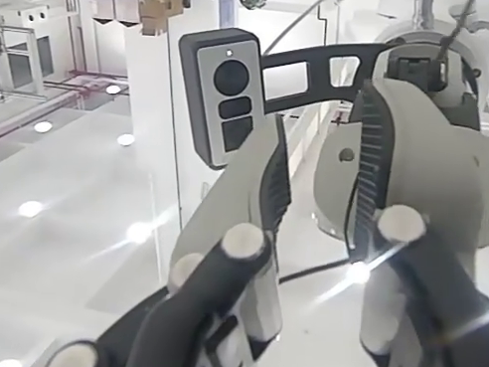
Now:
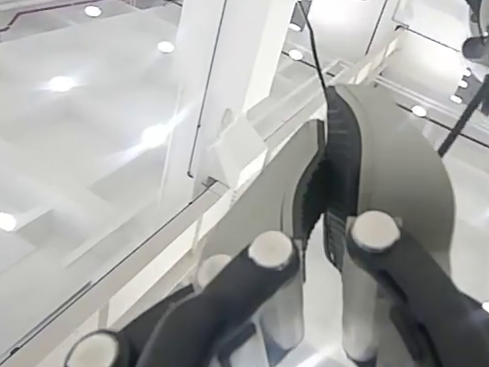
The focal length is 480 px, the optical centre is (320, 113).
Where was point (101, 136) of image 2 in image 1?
[85, 247]
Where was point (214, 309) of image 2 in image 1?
on the gripper
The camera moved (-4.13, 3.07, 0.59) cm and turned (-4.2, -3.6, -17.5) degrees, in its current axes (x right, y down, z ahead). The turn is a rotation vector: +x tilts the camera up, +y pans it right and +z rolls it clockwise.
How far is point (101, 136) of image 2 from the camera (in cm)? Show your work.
Match in image 1: (85, 247)
Lens distortion: too large to triangulate
Estimated depth: about 436.7 cm
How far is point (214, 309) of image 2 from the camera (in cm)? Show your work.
Match in image 1: it moves with the camera, so can't triangulate
Estimated depth: about 7.6 cm
